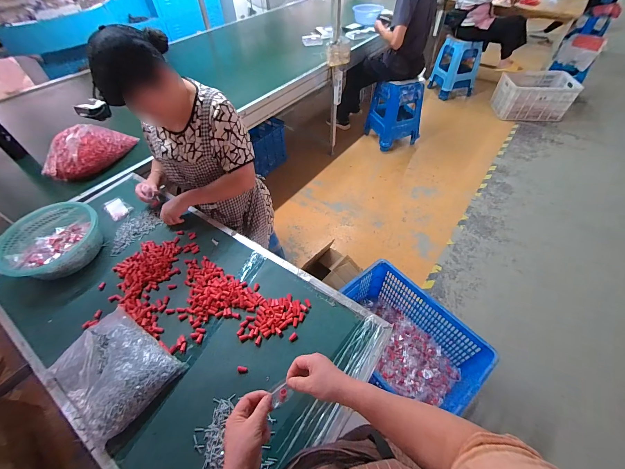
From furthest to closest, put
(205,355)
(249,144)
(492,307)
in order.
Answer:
(492,307), (249,144), (205,355)

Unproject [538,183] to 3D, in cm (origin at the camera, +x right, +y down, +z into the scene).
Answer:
(160.7, -36.0, 193.4)

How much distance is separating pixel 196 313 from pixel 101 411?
0.269 metres

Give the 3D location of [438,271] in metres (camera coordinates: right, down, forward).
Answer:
(0.792, 0.231, 1.704)

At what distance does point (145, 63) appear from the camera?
73.4 centimetres

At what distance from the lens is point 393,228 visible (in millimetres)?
1944

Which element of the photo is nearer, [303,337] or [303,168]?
[303,337]

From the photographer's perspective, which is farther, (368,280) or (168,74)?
(368,280)

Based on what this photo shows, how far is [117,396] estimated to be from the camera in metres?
0.598

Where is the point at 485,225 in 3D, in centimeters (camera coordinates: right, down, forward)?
(121.8, -6.2, 191.9)

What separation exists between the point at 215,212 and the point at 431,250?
138.3cm

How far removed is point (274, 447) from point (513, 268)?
5.912ft

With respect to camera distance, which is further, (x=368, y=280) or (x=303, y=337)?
(x=368, y=280)

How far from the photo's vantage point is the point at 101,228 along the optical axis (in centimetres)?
97.1

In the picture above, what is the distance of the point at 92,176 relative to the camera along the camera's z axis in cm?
121.7

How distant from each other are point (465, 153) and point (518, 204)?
68.5cm

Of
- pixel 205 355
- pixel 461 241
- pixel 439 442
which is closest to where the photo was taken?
pixel 439 442

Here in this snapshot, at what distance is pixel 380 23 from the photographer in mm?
1929

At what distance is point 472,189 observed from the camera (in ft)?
7.097

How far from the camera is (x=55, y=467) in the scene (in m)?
1.042

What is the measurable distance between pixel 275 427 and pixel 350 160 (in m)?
2.195

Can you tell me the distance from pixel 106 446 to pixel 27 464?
805mm

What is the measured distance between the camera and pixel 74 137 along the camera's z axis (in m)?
1.103
